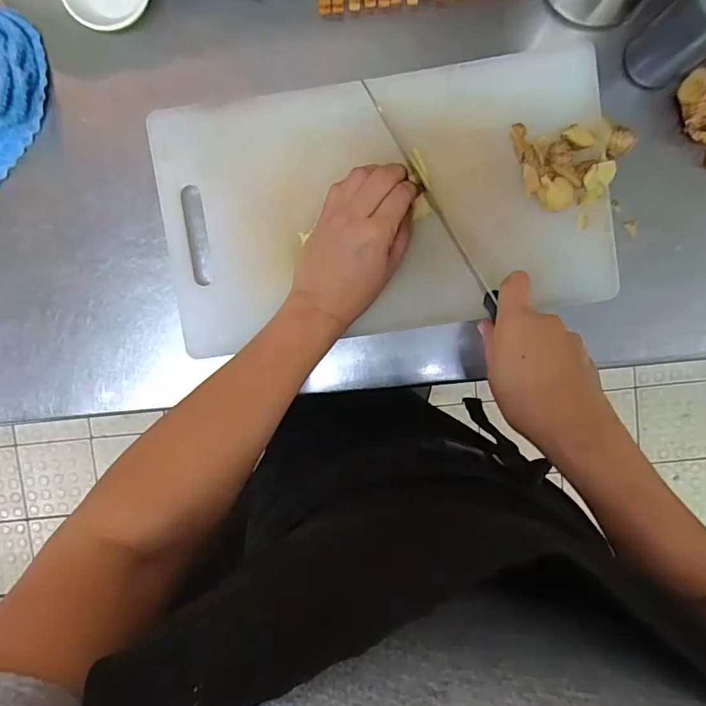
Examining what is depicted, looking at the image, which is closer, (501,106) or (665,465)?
(501,106)

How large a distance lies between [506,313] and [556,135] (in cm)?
16.2

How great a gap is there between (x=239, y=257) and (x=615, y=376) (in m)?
1.12

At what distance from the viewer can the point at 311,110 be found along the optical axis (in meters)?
0.41

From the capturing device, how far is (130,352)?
0.45 metres

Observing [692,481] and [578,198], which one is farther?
[692,481]

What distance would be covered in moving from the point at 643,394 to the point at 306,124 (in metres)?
1.18

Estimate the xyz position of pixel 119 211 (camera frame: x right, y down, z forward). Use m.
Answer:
(-0.204, -0.124, 0.434)

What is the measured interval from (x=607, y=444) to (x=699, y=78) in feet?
1.04

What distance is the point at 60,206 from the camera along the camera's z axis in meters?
0.44

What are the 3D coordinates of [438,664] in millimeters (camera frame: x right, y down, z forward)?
(28, 102, 163)

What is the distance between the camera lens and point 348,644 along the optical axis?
0.16 meters

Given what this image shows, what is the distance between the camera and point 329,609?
18.1 cm

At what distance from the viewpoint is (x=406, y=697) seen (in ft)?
0.50

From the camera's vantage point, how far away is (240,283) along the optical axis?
425mm

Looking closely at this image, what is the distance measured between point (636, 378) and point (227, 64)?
1198 mm

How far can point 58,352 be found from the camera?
0.45m

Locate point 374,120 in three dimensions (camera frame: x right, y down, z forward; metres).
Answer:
(0.018, -0.191, 0.407)

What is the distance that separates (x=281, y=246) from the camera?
0.42 metres

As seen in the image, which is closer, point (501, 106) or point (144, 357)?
point (501, 106)

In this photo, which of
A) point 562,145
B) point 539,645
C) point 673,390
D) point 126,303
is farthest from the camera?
point 673,390

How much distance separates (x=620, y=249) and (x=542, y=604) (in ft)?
1.12

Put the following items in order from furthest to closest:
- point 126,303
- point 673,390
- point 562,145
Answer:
point 673,390 > point 126,303 > point 562,145
